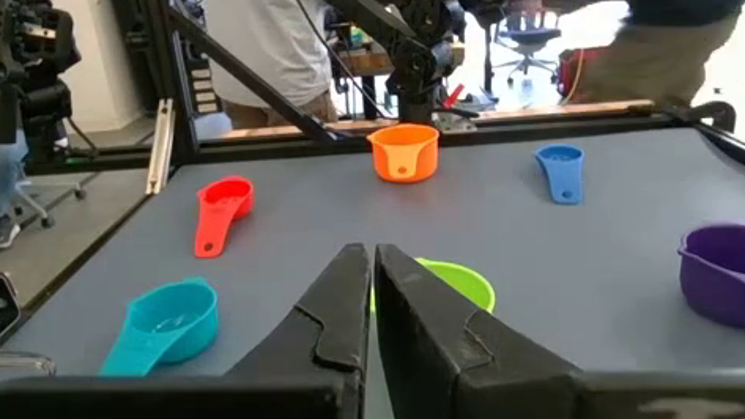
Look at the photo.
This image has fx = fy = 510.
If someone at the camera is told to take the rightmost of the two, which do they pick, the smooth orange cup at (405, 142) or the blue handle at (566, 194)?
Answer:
the blue handle
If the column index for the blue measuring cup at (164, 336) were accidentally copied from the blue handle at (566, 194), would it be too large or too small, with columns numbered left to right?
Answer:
too large
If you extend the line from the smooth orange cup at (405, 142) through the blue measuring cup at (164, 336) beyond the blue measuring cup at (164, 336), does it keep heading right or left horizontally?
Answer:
left
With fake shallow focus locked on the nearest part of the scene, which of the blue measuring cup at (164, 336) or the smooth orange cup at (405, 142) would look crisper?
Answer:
the blue measuring cup
